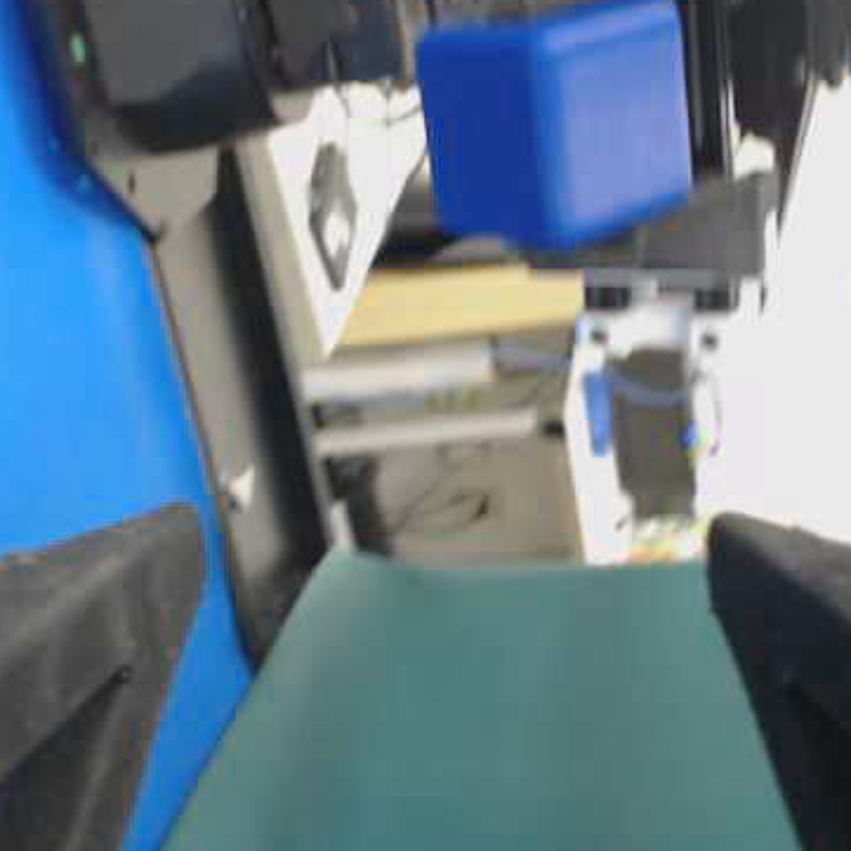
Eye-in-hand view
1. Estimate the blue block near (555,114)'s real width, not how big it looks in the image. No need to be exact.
About 5 centimeters.
